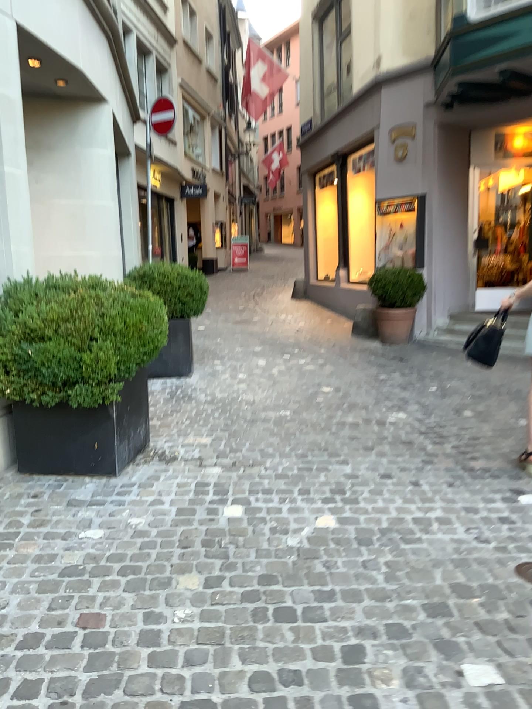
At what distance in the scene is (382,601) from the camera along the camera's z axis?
217cm

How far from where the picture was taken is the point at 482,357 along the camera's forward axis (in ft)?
11.2

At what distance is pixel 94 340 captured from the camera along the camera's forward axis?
3.14 meters

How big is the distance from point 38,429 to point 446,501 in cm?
228

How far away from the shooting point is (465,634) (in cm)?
198

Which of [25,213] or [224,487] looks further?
[25,213]

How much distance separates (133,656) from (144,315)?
191 cm

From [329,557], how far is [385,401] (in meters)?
2.62

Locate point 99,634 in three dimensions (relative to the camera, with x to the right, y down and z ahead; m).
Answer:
(-0.56, 0.97, 1.99)

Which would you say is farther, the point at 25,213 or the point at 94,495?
the point at 25,213

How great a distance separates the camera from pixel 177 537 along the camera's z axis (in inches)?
104

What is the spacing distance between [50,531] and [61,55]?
3.45 meters

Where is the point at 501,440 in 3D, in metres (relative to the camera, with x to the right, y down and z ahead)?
(1.62, 0.64, 4.02)

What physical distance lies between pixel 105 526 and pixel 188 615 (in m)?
0.82

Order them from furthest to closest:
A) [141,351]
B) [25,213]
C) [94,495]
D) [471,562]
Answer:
[25,213] → [141,351] → [94,495] → [471,562]

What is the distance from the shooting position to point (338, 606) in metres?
2.15

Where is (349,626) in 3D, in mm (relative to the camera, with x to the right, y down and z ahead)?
(291, 965, 2031)

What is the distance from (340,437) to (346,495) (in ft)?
3.18

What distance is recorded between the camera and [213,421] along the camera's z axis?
4453 millimetres

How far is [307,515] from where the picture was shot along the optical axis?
9.41 ft

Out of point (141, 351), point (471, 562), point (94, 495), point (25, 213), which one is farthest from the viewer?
point (25, 213)

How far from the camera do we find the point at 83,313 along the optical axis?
124 inches
